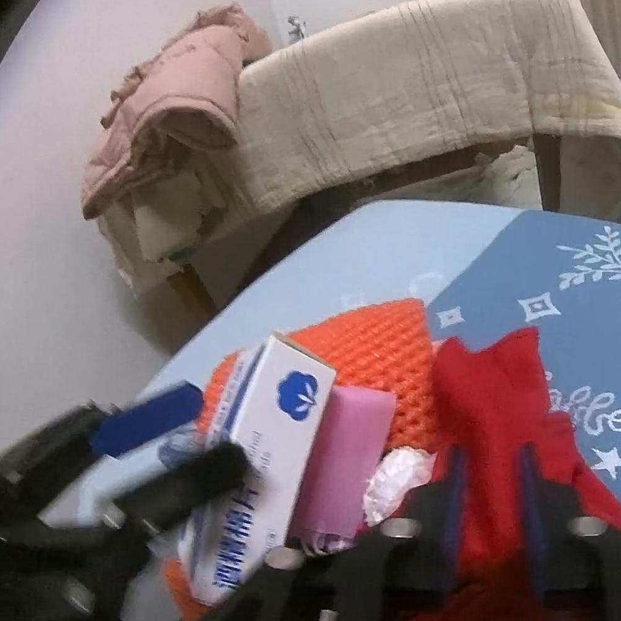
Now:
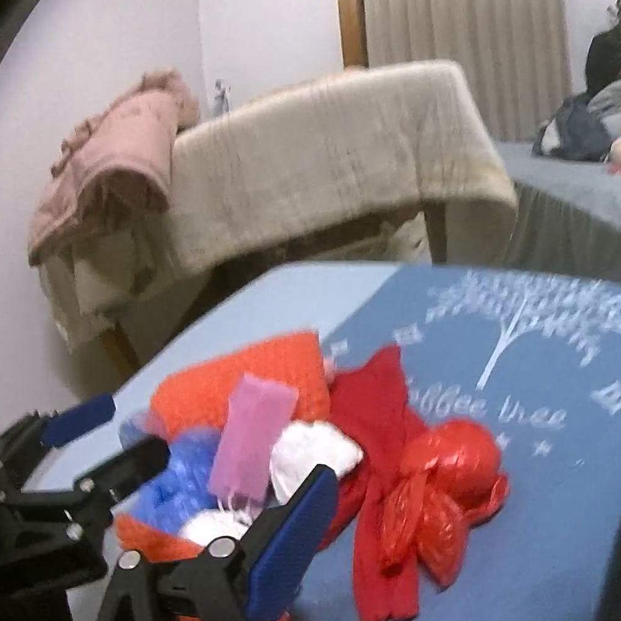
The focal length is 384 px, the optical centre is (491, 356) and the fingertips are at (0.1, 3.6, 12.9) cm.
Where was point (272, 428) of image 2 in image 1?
[366, 452]
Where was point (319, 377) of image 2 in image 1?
[427, 370]
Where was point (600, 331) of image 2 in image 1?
out of view
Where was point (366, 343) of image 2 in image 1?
[485, 316]
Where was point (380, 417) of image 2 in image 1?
[514, 434]
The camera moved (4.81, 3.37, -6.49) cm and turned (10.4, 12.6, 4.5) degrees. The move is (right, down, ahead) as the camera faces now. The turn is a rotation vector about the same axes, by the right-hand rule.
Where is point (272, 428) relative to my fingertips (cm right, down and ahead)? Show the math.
Same point in image 1: (366, 452)
Lens distortion: large, but it has little effect on this depth
With the camera's turn undone = (366, 452) rotated by (-10.4, -12.6, -4.5) degrees = (263, 561)
Parallax in y = 561 - 428 = 133 px
Pixels from centre = 561 - 356 = 205 px
Depth = (focal length * move down - pixels from centre * move ahead) / parallax = (384 * 3.37 - 205 * (-6.49)) / 133 = (1294.08 - (-1330.45)) / 133 = 2624.53 / 133 = 19.7 cm
Right of the camera ≈ -12.9 cm
Down from the camera ≈ 4.3 cm
From the fingertips = (right, down, depth) - fingertips = (-12.9, 4.3, 19.7) - (0.1, 3.6, 12.9) = (-13.0, 0.7, 6.8) cm
Is that point where the fingertips would close? no
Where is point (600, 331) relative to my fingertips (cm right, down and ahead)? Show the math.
Same point in image 1: out of view, so can't triangulate
Estimated depth ≈ 31.7 cm
Right of the camera ≈ 9.2 cm
Down from the camera ≈ -2.1 cm
From the fingertips = (right, down, depth) - fingertips = (9.2, -2.1, 31.7) - (0.1, 3.6, 12.9) = (9.1, -5.7, 18.8) cm
Is that point where the fingertips would close? no
